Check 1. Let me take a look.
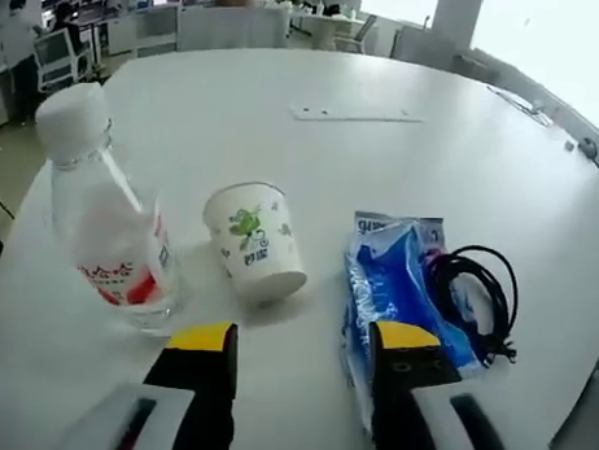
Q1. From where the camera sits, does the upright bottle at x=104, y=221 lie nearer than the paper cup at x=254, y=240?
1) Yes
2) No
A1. 1

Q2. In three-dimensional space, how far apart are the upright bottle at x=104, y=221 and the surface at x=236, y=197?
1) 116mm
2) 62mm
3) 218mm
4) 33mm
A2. 1

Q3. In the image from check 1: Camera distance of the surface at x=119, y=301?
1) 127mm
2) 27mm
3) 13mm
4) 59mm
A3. 1

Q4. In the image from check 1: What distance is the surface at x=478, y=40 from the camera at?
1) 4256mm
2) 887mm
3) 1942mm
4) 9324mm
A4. 3

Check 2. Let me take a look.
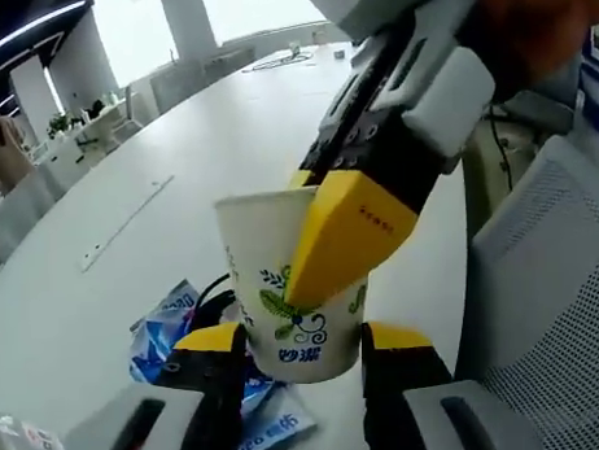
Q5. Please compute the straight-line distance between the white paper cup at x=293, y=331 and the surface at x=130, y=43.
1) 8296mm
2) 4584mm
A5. 2

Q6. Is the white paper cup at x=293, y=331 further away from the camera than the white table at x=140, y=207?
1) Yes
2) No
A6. 2

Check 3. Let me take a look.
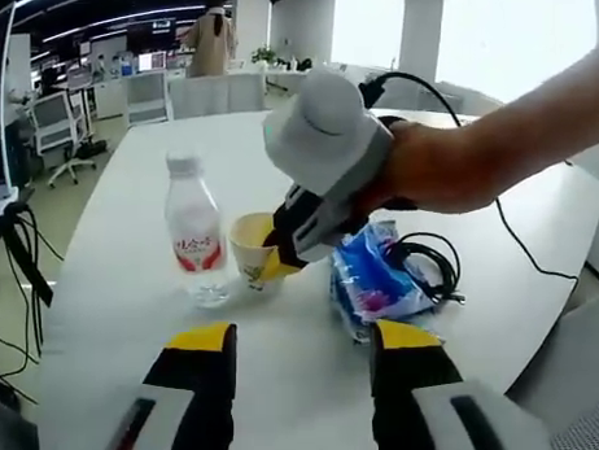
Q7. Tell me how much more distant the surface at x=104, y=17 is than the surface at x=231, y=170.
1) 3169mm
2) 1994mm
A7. 1

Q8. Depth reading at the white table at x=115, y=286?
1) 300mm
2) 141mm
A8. 1

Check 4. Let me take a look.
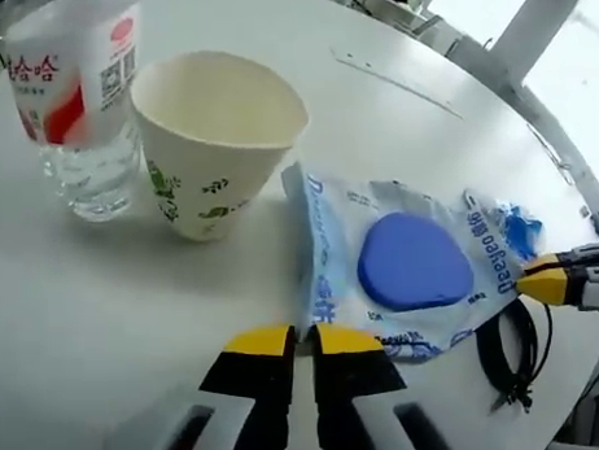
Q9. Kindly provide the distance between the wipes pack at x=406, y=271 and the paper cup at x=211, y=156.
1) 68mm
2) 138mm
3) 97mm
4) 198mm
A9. 2

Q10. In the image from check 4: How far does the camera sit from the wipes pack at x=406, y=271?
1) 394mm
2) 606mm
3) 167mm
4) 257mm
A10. 3

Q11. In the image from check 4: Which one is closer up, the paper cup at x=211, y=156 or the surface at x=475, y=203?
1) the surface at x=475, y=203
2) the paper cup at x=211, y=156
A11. 2

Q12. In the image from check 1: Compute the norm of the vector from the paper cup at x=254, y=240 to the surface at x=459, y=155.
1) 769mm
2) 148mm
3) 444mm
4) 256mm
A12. 3

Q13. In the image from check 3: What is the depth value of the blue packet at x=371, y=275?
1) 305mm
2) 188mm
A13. 1

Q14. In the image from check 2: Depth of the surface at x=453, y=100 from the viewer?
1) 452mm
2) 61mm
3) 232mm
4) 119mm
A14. 2

